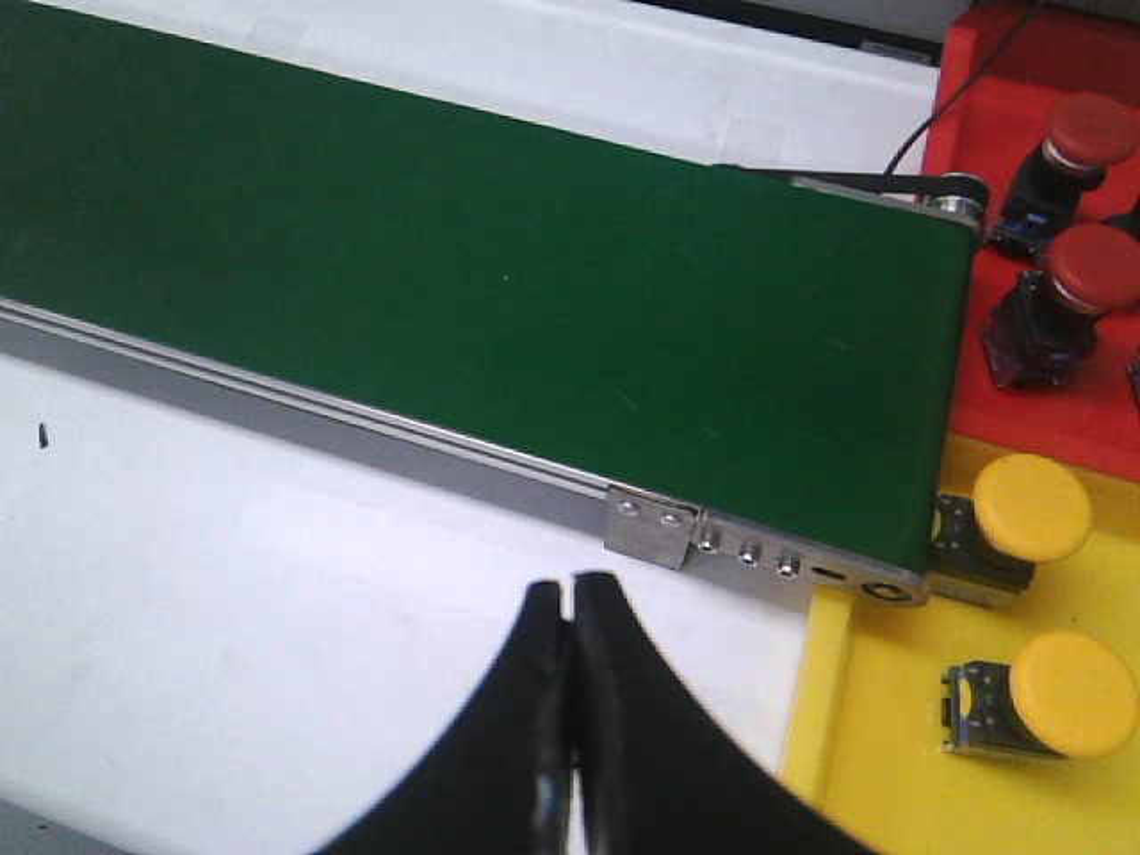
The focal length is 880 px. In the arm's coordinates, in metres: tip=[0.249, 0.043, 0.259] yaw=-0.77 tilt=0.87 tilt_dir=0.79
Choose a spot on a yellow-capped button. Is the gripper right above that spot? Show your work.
Yellow-capped button: at (1074, 693)
Where the gripper would land: (586, 791)
Gap right in the picture ~ 0.150 m
Gap up in the picture ~ 0.024 m
Picture right, in the arm's axes = (cos(yaw), sin(yaw)) = (cos(-0.77), sin(-0.77)) = (0.718, -0.696)
Picture up, in the arm's axes = (-sin(yaw), cos(yaw)) = (0.696, 0.718)
Move = gap right * picture right + gap up * picture up = 0.150 * (0.718, -0.696) + 0.024 * (0.696, 0.718) = (0.124, -0.087) m
New position = tip + move = (0.249, 0.043) + (0.124, -0.087) = (0.373, -0.044) m
Length of the move = sqrt(0.124**2 + (-0.087)**2) = 0.151 m
Lined up (within 0.02 m)? 0.151 >= 0.02, so no
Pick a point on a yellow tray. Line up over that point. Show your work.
Yellow tray: at (864, 757)
Where the gripper would land: (586, 791)
Gap right in the picture ~ 0.106 m
Gap up in the picture ~ 0.017 m
Picture right, in the arm's axes = (cos(yaw), sin(yaw)) = (cos(-0.77), sin(-0.77)) = (0.718, -0.696)
Picture up, in the arm's axes = (-sin(yaw), cos(yaw)) = (0.696, 0.718)
Move = gap right * picture right + gap up * picture up = 0.106 * (0.718, -0.696) + 0.017 * (0.696, 0.718) = (0.088, -0.062) m
New position = tip + move = (0.249, 0.043) + (0.088, -0.062) = (0.337, -0.019) m
Length of the move = sqrt(0.088**2 + (-0.062)**2) = 0.108 m
Lined up already (within 0.02 m)? 0.108 >= 0.02, so no
